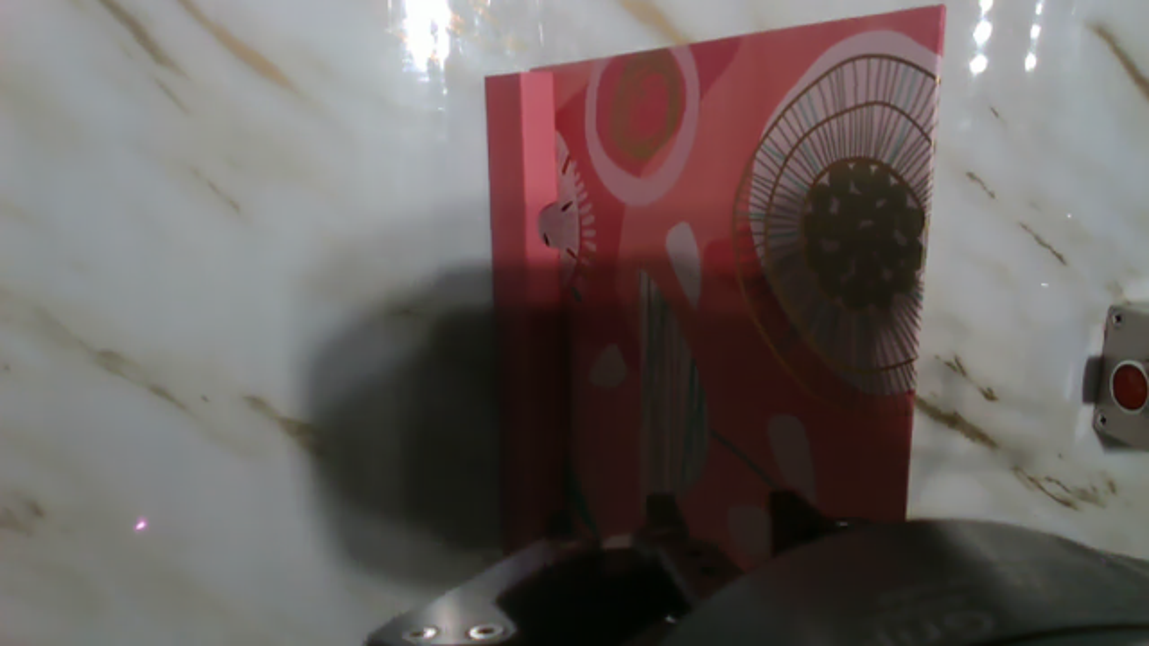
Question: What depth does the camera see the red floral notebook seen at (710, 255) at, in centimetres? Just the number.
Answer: 29.2

